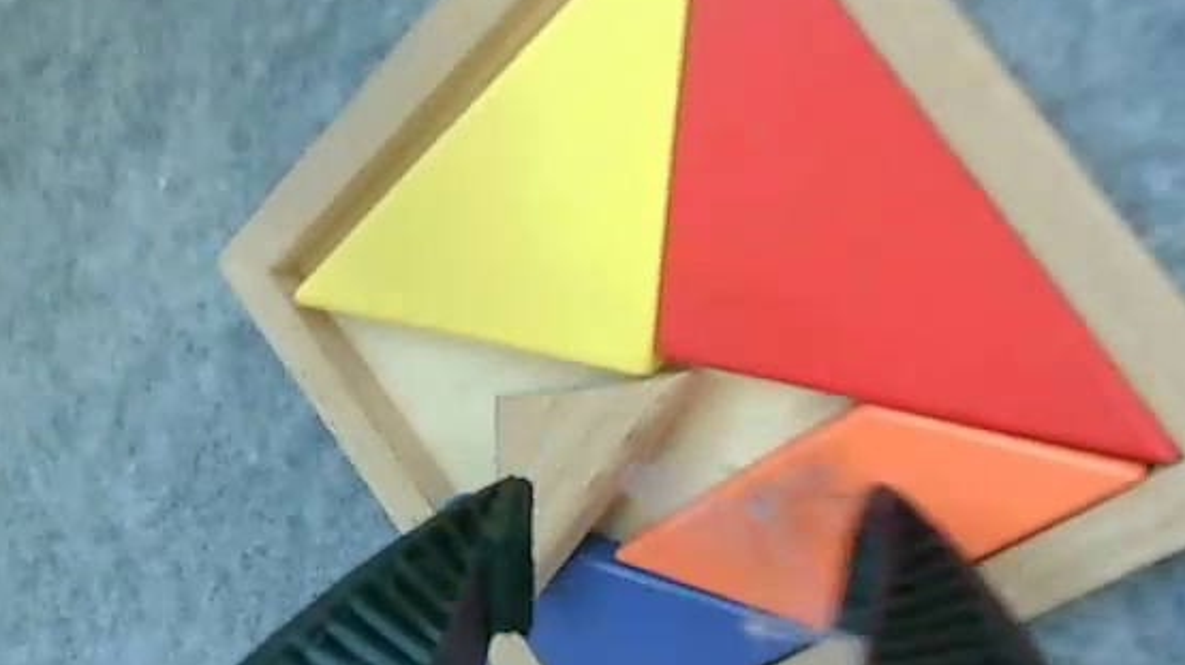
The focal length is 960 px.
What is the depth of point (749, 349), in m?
0.14
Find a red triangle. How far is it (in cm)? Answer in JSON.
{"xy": [841, 261], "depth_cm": 12.7}
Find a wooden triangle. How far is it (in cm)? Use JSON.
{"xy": [565, 439], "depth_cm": 15.6}
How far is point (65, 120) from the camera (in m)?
0.20
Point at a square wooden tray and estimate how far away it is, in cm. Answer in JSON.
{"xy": [405, 396], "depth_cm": 17.4}
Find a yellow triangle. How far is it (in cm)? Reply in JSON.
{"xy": [518, 240], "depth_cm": 14.9}
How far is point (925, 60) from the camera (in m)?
0.12
